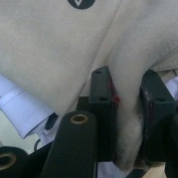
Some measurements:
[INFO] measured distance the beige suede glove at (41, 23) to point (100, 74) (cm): 5.2
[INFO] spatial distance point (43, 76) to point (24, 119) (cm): 2.4
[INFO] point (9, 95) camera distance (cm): 12.1
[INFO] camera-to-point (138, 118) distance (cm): 8.6
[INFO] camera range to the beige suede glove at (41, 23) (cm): 12.3
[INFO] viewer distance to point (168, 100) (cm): 7.3
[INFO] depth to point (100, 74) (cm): 9.6
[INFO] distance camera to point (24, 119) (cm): 11.2
